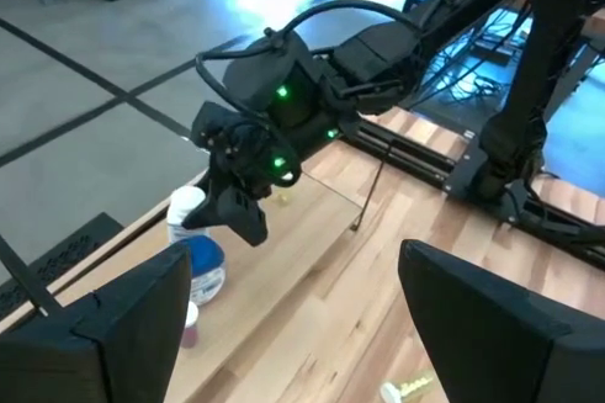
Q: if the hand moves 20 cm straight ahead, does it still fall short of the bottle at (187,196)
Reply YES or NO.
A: YES.
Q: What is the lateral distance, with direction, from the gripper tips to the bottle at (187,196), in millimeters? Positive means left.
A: 93
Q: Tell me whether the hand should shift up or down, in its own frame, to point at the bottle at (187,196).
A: down
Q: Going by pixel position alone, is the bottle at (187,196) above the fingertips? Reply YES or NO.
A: YES.
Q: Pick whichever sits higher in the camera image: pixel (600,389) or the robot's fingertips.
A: The robot's fingertips.
